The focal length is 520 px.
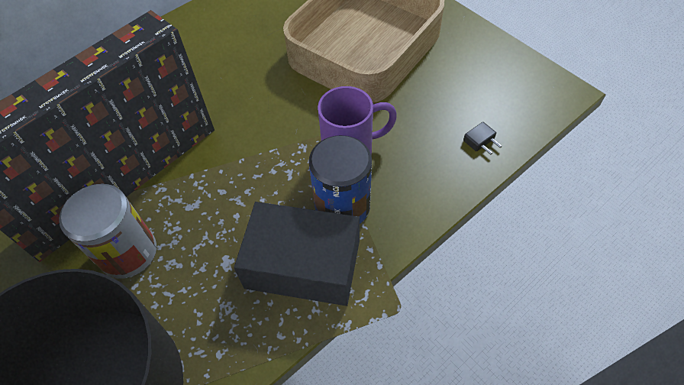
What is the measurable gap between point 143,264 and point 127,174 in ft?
0.426

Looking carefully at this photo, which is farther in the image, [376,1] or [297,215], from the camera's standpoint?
[376,1]

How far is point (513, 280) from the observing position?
62.82 inches

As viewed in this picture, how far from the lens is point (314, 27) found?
34.67 inches

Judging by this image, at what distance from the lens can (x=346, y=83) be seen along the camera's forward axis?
77.9 centimetres

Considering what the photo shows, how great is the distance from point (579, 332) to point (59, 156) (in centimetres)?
143.2

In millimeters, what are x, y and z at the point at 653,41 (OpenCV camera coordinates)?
(1286, -622, 2139)

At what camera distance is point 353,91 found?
683 millimetres

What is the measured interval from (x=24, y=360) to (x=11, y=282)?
4.50 inches

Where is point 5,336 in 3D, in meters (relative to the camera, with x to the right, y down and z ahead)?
(-0.358, 0.153, 0.552)

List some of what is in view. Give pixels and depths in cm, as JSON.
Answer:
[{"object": "can", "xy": [341, 176], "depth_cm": 59.1}, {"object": "bin", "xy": [361, 41], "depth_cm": 86.6}, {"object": "mug", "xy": [352, 112], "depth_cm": 72.0}, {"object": "box", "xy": [96, 127], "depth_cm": 61.1}]

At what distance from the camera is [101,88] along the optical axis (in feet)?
1.920

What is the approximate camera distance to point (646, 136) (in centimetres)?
187.9

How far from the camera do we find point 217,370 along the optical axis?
586mm

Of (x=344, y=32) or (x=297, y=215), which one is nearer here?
(x=297, y=215)

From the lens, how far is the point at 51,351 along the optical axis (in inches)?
23.58

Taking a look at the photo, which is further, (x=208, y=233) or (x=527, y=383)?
(x=527, y=383)

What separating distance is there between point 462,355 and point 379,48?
981 mm
